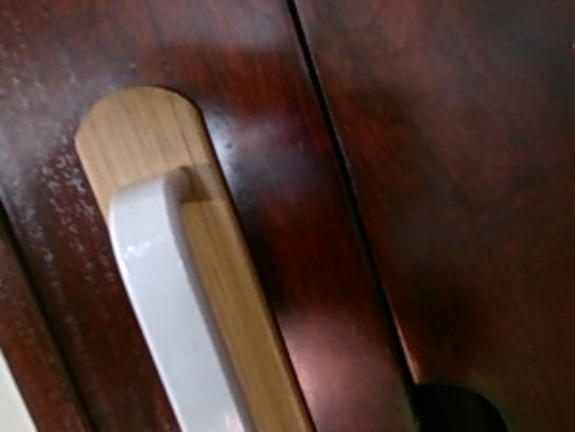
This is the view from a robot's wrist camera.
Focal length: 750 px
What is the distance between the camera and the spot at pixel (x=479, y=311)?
That's 18.1 cm.
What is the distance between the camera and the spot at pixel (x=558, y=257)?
That's 17.8 cm.
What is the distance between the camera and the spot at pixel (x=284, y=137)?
That's 17.8 cm.
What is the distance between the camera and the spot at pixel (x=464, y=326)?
That's 18.1 cm.
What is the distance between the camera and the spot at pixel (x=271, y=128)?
That's 17.8 cm.
